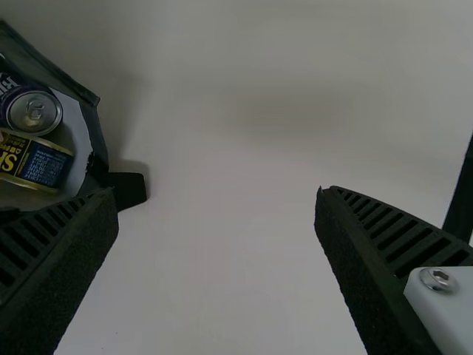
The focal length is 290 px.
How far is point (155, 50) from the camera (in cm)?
33.2
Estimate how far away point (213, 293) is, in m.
0.261
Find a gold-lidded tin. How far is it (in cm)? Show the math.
Location: (35, 163)
Opposite edges: (24, 186), (38, 137)
Apparent size = √((38 − 24)² + (186 − 137)²) = 51 px
True size ≈ 5.1 cm
Distance = focal length × true size / apparent size = 290 × 5.1 / 51 = 29.0 cm
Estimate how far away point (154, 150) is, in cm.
30.7
